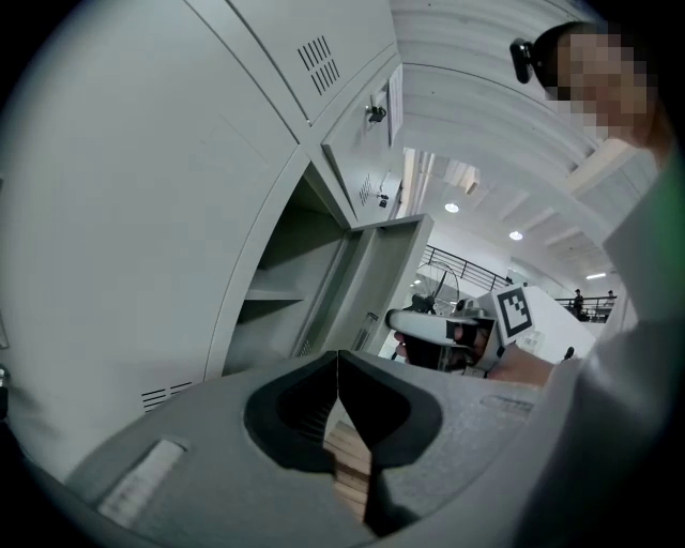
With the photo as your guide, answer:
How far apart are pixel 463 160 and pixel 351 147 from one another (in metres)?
1.54

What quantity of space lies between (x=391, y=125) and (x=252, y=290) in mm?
525

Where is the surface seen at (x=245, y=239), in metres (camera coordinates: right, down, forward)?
(-0.100, -0.034, 0.154)

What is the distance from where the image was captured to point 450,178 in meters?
3.63

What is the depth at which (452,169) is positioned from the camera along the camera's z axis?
331.4 cm

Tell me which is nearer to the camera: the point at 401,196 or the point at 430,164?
the point at 430,164

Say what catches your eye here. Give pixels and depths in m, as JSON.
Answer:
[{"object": "open door", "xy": [381, 273], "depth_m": 0.256}]

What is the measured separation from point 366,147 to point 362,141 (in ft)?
0.09

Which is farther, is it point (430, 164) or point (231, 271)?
point (430, 164)

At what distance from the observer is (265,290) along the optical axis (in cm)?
30.0

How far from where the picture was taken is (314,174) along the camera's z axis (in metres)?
0.22

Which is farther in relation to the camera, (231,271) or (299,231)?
(299,231)

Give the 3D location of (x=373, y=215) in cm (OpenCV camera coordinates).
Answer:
(11.0, -19.3, 53.3)

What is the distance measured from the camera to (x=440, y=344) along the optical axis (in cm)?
16.0

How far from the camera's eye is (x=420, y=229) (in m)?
0.20

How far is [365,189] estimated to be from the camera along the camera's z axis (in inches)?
15.13

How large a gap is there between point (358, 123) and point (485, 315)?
0.35 meters

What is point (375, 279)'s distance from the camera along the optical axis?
26.4 centimetres
